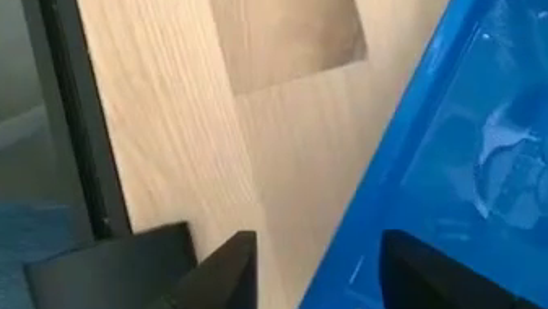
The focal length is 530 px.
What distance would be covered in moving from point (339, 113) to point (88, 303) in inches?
4.18

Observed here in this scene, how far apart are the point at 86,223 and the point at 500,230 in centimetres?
13.8

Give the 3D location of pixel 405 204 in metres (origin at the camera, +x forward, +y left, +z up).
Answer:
(0.173, -0.043, -0.016)

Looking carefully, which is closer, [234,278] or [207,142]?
[234,278]

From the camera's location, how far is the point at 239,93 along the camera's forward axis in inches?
7.07

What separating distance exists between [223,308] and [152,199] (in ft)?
0.388

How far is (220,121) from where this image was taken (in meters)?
0.180

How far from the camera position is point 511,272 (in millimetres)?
171

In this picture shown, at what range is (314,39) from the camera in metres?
0.177

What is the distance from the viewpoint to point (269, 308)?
7.03 inches

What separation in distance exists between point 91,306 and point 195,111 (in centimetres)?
7.5

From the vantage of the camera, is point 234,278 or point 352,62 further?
point 352,62

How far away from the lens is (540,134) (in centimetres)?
17.0

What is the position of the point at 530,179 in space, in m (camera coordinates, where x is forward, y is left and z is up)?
(0.170, -0.083, -0.008)

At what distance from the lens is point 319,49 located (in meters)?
0.177

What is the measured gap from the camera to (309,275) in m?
0.177

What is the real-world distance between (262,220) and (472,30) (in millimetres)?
92

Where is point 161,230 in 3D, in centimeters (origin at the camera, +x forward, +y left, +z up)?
(17.6, 3.8, -2.5)

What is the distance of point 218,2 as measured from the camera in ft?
0.592

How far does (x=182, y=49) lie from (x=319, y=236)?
0.259 feet

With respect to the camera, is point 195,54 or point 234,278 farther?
point 195,54
